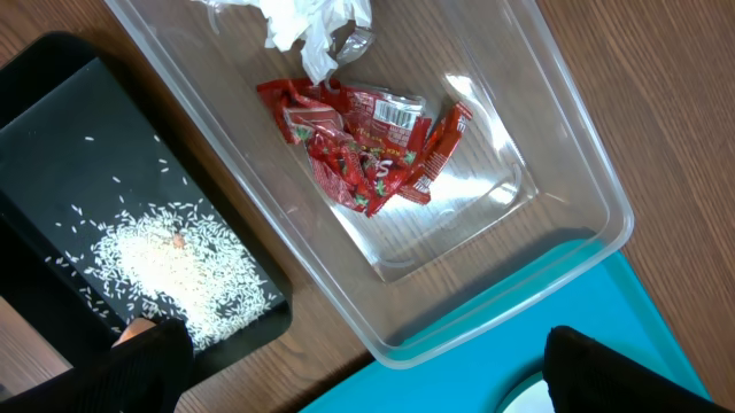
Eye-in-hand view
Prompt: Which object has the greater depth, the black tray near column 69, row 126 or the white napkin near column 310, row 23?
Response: the black tray

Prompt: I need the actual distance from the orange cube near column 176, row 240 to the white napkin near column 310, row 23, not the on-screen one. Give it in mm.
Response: roughly 211 mm

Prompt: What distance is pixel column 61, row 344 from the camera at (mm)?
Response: roughly 305 mm

